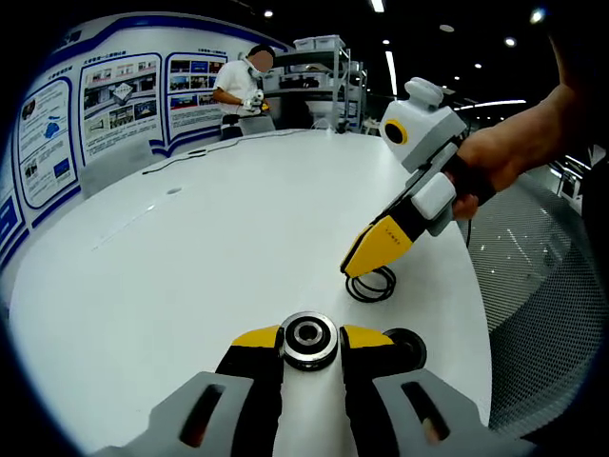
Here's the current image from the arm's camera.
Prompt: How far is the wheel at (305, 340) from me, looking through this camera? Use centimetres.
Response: 12.5cm

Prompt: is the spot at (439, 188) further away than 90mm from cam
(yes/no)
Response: yes

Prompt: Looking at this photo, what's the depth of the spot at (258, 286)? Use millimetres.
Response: 190mm

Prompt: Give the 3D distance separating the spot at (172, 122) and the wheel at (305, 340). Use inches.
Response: 99.4in

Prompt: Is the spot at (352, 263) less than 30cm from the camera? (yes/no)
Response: yes

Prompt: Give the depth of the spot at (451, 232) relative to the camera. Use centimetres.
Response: 27.7cm

